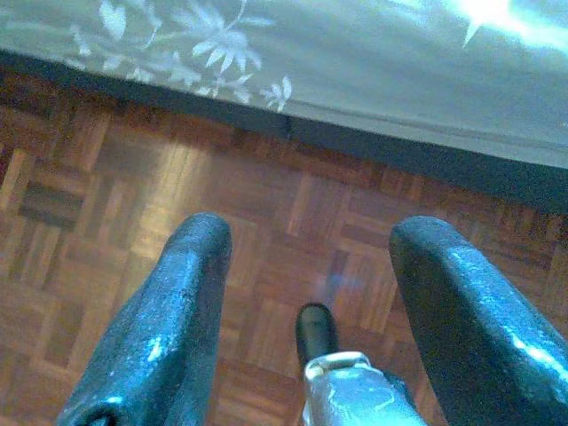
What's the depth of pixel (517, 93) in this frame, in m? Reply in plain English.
The distance from the camera to pixel (517, 93) is 0.310 metres.
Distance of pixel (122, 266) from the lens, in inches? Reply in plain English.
Pixel (122, 266) sits 28.0 inches from the camera.
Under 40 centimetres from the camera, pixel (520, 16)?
Yes.
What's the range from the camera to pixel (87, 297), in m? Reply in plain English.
In this image, the depth of pixel (87, 297) is roughly 0.717 metres.
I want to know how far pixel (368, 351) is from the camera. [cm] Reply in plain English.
The depth of pixel (368, 351) is 67.7 centimetres.
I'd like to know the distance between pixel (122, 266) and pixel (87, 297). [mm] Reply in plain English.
The actual distance between pixel (122, 266) and pixel (87, 297) is close to 99 millimetres.
